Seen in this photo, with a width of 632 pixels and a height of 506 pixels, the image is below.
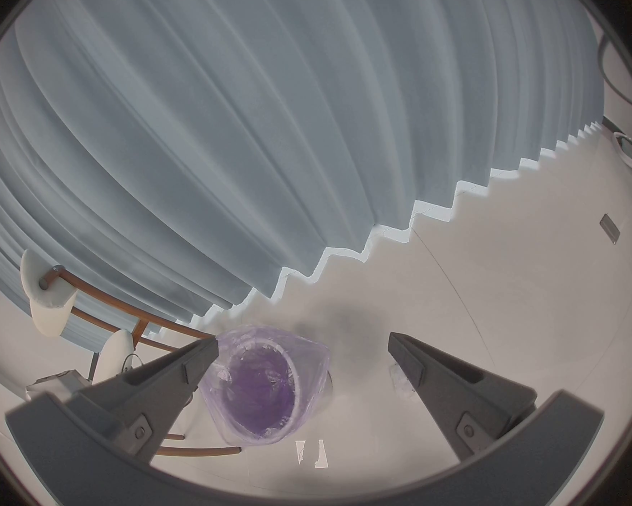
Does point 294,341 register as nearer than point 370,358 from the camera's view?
Yes

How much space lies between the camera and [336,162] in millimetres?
415

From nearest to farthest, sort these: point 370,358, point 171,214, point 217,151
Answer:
1. point 217,151
2. point 171,214
3. point 370,358

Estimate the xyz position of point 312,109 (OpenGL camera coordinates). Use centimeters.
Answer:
(-0.4, 29.0, -31.9)

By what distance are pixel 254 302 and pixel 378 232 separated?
59.4 centimetres

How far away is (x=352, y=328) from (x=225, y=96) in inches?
27.59

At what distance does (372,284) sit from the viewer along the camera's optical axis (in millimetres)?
600

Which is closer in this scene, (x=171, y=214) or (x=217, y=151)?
(x=217, y=151)

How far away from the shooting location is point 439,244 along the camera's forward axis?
549mm

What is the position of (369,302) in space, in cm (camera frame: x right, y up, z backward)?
(17.1, -15.8, -57.6)

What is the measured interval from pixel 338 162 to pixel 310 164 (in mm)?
76

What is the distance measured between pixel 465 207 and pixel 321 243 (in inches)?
21.69

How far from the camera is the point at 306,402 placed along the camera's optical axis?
0.926ft

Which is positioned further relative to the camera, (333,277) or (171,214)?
(333,277)

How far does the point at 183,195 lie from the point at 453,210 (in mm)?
863

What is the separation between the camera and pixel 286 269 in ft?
2.609

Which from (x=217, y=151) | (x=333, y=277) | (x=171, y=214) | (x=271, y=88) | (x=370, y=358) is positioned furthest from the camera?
(x=333, y=277)

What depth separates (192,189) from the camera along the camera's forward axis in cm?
42.9

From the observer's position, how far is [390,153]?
389 mm

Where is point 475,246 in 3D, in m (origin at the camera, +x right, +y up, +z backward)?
(0.506, 0.017, -0.484)

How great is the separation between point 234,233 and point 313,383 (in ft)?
1.540

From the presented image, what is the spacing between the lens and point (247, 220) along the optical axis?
0.503 meters

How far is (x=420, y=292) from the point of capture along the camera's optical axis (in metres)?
0.513
